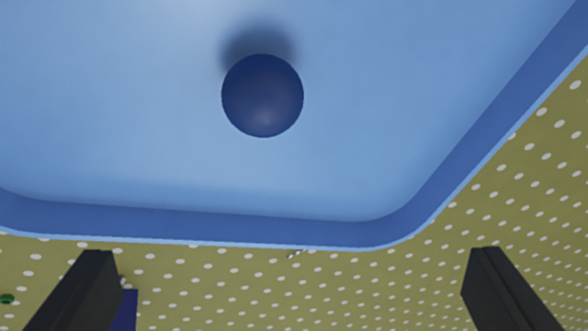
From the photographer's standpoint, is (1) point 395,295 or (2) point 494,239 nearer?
(2) point 494,239

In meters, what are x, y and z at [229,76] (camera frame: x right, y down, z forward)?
(-0.032, -0.043, 0.207)

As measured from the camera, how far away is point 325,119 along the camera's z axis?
10.60 inches

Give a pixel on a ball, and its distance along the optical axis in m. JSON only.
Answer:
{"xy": [262, 96], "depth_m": 0.199}

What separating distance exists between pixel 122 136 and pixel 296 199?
0.134 metres

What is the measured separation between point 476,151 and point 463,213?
116 mm

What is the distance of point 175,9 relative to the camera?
0.658 feet

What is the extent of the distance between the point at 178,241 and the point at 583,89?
0.982 feet

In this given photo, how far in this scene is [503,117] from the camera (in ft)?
0.894

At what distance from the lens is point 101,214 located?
11.26 inches

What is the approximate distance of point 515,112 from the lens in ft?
0.868

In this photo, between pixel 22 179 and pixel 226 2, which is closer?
pixel 226 2

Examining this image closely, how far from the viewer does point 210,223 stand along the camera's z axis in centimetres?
31.1

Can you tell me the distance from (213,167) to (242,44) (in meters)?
0.094

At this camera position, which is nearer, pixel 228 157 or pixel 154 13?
pixel 154 13

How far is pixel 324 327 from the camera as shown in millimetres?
535

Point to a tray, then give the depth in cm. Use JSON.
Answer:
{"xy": [333, 180], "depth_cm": 31.6}

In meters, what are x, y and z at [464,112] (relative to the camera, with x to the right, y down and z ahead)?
(0.115, -0.036, 0.286)

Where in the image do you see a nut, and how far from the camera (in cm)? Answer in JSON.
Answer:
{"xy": [6, 299], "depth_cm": 35.3}

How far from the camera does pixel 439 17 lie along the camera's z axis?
0.750 ft
